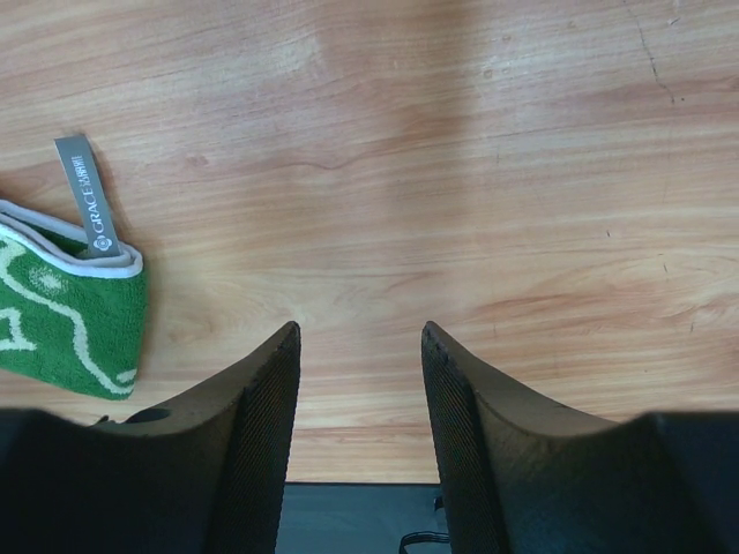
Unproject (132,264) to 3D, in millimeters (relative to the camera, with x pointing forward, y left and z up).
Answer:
(218, 114, 5)

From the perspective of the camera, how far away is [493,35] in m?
0.153

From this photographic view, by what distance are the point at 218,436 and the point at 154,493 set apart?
0.050ft

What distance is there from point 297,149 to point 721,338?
8.65 inches

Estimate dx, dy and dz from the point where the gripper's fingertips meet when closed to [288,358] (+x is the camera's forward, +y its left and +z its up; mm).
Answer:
(-25, 20, -3)

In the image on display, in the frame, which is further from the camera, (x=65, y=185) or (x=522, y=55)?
(x=65, y=185)

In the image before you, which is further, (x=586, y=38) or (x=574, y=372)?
(x=574, y=372)

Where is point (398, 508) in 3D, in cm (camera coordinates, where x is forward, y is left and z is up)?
(34.5, -2.7, -18.1)

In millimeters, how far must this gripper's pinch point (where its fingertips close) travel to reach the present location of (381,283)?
76

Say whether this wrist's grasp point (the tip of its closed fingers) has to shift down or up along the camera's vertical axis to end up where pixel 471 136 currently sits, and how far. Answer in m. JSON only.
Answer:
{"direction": "up", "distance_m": 0.074}

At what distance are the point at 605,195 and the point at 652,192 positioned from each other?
18 mm

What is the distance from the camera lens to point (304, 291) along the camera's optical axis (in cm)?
23.2

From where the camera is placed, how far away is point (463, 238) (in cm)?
20.1

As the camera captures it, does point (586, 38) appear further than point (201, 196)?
No

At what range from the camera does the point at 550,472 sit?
0.163 feet

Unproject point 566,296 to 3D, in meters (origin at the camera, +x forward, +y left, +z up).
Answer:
(0.212, -0.096, -0.010)

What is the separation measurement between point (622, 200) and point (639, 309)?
0.061 metres

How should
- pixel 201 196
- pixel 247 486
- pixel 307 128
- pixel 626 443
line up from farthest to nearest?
1. pixel 201 196
2. pixel 307 128
3. pixel 247 486
4. pixel 626 443

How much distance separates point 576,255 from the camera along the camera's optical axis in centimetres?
19.9

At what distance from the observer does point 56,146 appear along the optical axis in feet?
0.655

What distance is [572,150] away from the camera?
172mm

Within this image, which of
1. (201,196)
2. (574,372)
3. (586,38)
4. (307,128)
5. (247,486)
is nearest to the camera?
(247,486)

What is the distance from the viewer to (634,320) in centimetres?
21.5

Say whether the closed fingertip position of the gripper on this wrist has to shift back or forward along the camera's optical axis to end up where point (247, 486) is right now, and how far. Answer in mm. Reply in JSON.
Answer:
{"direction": "back", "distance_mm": 65}

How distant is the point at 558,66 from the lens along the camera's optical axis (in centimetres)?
15.6

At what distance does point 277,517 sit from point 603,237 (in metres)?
0.167

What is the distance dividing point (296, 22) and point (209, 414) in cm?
14.1
